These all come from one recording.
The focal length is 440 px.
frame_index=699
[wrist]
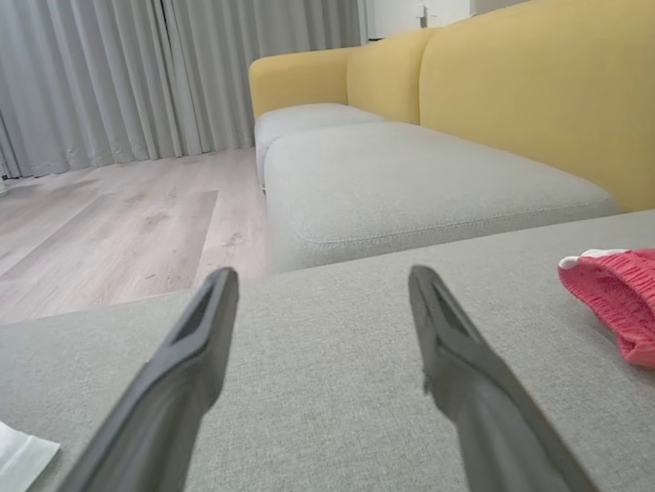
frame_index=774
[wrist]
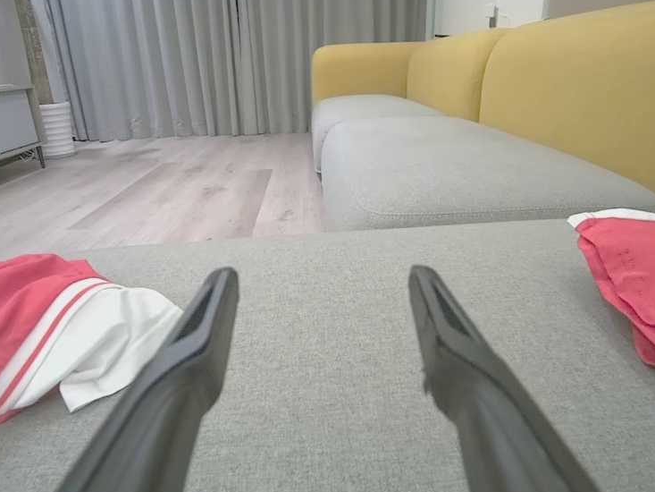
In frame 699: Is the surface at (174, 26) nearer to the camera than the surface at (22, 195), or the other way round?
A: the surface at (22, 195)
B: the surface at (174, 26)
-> A
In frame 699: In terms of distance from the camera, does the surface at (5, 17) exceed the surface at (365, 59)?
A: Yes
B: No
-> A
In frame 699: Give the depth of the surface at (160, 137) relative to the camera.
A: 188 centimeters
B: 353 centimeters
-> B
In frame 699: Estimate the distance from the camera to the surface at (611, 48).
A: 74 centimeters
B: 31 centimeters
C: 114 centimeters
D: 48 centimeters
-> A
